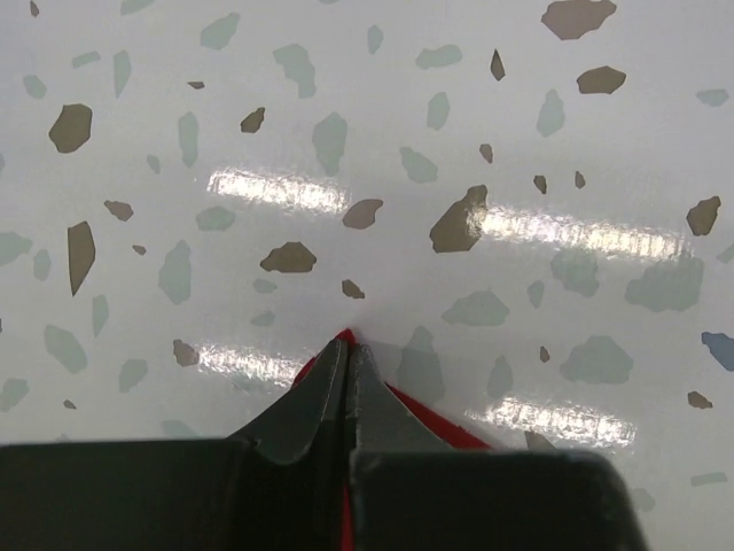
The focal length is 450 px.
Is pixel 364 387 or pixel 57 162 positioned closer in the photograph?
pixel 364 387

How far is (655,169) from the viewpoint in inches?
5.34

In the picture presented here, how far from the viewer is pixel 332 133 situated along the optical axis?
0.480ft

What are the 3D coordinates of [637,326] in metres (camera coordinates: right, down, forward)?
(0.083, 0.015, 0.141)

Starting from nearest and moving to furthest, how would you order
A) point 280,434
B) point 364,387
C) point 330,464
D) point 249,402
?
1. point 330,464
2. point 280,434
3. point 364,387
4. point 249,402

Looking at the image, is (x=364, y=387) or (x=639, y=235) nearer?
(x=364, y=387)

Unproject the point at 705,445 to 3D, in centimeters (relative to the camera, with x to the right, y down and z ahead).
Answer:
(10.6, 5.3, 14.1)

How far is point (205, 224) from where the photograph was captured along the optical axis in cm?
15.4

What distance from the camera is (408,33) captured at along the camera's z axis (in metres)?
0.141

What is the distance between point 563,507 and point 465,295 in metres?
0.117

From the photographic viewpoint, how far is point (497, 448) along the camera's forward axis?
149 millimetres

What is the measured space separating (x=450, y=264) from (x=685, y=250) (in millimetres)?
72

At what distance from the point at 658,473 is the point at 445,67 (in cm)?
14.8

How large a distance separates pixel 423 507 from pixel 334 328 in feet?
0.403

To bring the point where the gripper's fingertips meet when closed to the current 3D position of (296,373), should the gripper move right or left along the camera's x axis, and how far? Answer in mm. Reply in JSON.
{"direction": "left", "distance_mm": 19}

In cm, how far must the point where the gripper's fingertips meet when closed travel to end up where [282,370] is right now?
2.6

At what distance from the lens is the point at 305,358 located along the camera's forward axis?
0.154 metres

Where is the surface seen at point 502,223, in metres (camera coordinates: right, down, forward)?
(0.041, -0.018, 0.143)

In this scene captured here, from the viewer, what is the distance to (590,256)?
14.0 centimetres

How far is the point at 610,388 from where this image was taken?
5.64 inches

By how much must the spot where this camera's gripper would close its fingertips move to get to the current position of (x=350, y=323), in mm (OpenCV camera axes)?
(0, -10, 3)

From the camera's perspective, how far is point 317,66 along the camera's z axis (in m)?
0.145

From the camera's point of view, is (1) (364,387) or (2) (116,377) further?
(2) (116,377)

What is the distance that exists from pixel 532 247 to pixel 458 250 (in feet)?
0.077

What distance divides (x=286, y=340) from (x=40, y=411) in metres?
0.102

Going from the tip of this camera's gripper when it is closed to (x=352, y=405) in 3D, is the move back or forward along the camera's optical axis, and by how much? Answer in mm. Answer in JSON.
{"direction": "back", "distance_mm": 55}

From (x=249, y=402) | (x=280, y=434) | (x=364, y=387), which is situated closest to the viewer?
(x=280, y=434)
